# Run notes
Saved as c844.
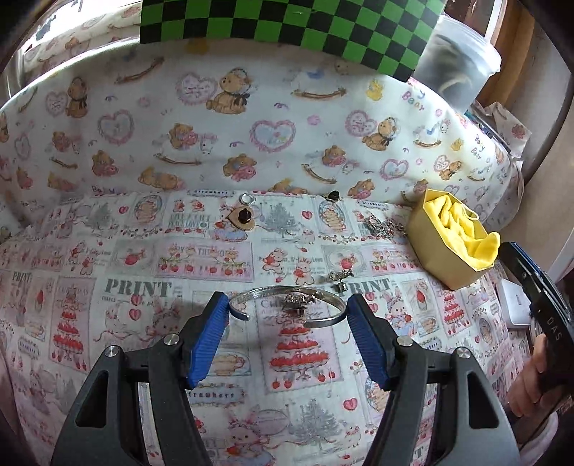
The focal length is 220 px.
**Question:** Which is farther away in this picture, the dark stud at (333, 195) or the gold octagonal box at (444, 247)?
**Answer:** the dark stud

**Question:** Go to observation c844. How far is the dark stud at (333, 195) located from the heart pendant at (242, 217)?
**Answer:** 9.7 cm

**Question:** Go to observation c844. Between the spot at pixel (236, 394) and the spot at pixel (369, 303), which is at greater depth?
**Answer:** the spot at pixel (369, 303)

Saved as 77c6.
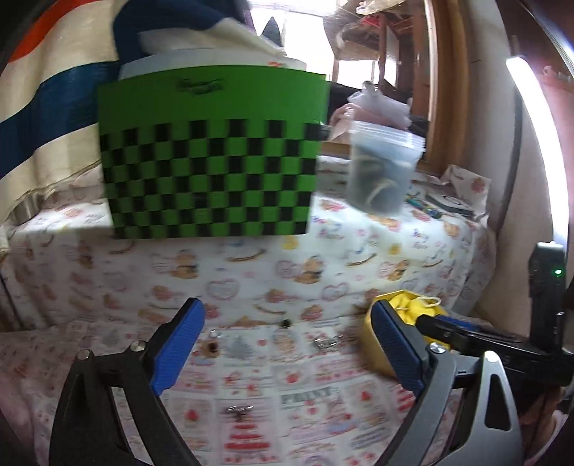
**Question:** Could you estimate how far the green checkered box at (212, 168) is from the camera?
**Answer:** 14.3 cm

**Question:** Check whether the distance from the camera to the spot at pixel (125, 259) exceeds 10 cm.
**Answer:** yes

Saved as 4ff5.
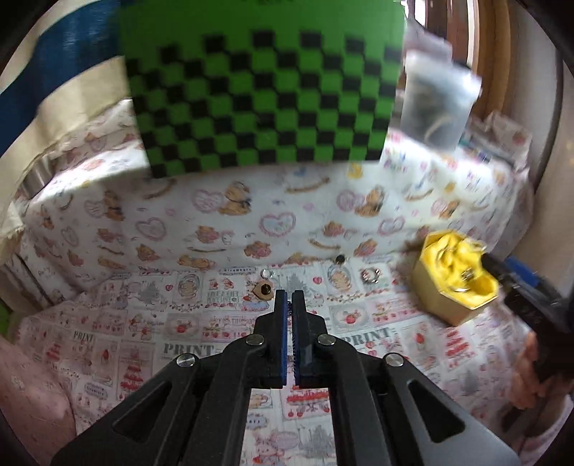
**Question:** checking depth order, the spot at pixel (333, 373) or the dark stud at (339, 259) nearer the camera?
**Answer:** the spot at pixel (333, 373)

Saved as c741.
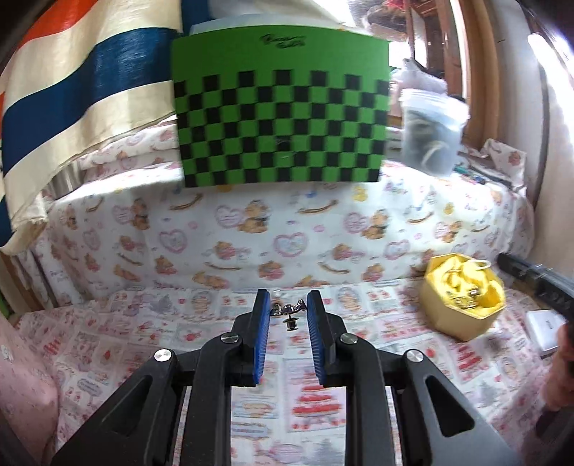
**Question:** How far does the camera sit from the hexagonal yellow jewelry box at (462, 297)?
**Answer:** 20.5 cm

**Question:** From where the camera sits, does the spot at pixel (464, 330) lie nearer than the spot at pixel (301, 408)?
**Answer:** no

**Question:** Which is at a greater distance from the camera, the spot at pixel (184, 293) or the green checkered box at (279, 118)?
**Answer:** the spot at pixel (184, 293)

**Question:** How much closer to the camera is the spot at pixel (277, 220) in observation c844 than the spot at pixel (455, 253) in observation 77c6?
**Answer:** 8.9 cm

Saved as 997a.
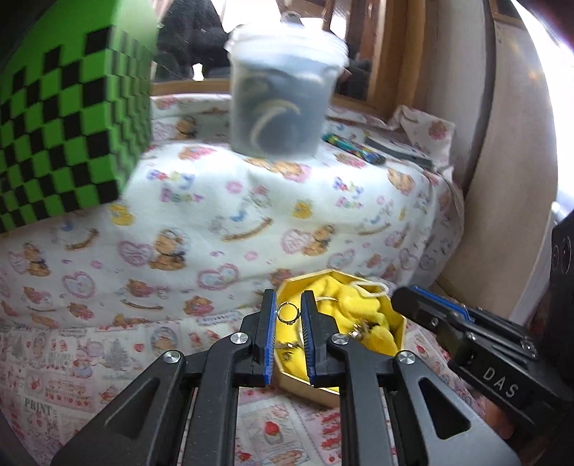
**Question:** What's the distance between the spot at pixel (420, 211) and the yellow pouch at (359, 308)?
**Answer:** 15.2 cm

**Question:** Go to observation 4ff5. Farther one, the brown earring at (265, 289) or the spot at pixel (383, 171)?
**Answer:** the brown earring at (265, 289)

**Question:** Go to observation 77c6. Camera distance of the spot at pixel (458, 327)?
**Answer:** 13.1 cm

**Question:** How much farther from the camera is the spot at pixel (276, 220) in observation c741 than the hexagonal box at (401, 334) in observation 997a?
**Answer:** 6.4 cm

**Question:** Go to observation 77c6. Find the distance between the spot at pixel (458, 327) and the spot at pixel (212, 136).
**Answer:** 23.9 cm

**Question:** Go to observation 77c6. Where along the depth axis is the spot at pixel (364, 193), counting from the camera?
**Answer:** 23.8 cm

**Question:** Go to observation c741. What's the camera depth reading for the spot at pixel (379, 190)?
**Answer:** 20.7 cm

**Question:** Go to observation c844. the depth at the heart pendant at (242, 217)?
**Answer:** 18.2 cm

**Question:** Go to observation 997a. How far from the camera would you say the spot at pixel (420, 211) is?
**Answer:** 24.2 cm

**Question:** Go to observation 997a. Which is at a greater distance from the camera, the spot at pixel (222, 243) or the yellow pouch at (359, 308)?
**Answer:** the yellow pouch at (359, 308)

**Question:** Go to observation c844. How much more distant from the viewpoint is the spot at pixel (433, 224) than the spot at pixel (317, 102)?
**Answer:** 4.3 cm

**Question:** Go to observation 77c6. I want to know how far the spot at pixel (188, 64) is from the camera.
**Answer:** 11.0 cm

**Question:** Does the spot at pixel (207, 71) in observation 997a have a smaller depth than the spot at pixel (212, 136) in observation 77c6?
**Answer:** no

